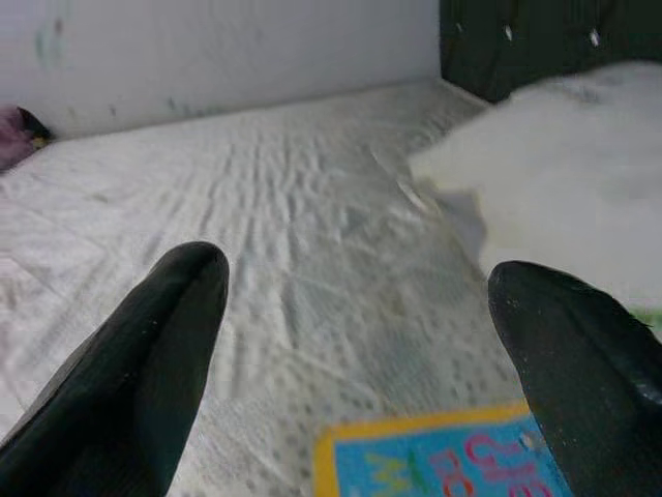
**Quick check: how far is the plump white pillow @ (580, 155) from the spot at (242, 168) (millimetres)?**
around 667 millimetres

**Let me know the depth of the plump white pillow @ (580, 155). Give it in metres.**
around 0.365 metres

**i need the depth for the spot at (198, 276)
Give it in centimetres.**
around 8.3 centimetres

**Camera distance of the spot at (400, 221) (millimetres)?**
around 618 millimetres

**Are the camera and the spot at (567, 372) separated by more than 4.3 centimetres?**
yep

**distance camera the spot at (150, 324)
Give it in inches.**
around 2.6 inches

